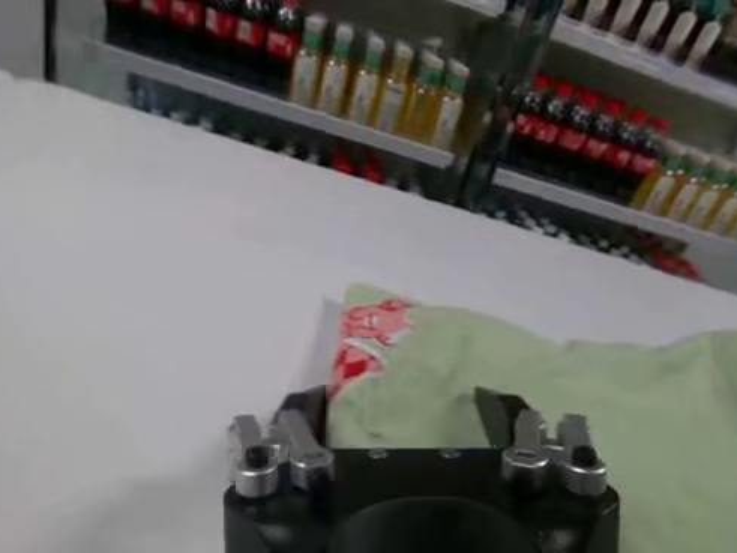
Estimate depth: point (x=647, y=221). [cm]
Answer: ~131 cm.
how far away is point (x=176, y=154) from the camera in this shot
[cm]
Answer: ~46 cm.
Which one is more distant from the lens: point (x=167, y=427) or point (x=192, y=340)?
Answer: Point (x=192, y=340).
Distance from camera: which is greater, point (x=212, y=110) or point (x=5, y=68)?
Answer: Point (x=5, y=68).
How far does point (x=451, y=38) lie from the point of view of this shot (cm)?
Answer: ~140 cm.
